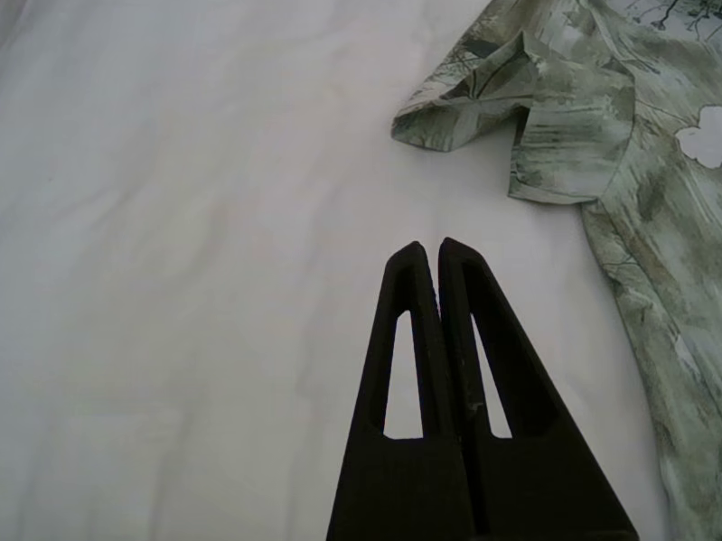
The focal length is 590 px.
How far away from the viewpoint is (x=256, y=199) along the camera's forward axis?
0.330 meters

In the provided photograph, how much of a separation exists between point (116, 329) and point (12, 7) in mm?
295

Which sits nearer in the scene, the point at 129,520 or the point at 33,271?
the point at 129,520

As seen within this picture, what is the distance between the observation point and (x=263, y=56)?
385 mm

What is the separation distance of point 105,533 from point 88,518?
1.1 centimetres

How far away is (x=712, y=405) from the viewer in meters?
0.233

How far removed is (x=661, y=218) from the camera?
0.274 meters

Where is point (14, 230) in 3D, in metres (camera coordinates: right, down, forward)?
(-0.197, -0.023, 0.340)

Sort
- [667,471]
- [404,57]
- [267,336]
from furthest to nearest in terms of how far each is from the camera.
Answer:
[404,57] > [267,336] > [667,471]

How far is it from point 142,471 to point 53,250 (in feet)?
0.461

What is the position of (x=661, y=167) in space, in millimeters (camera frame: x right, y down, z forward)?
(152, -52, 291)

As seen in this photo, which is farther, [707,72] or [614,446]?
[707,72]

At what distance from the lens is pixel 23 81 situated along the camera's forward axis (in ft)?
1.316

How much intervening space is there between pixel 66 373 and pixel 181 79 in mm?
199

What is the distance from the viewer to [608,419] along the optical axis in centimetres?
24.6

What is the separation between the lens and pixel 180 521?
252 millimetres

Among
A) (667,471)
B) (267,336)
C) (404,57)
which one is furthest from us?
(404,57)

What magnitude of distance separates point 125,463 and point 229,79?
240 millimetres

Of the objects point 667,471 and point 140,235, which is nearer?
point 667,471

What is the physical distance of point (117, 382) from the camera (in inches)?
11.22

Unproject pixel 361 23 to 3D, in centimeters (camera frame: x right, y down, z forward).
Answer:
(0.1, -16.3, 39.0)

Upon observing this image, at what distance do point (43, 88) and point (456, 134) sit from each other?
0.898 ft

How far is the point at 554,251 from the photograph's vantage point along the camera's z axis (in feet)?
0.947
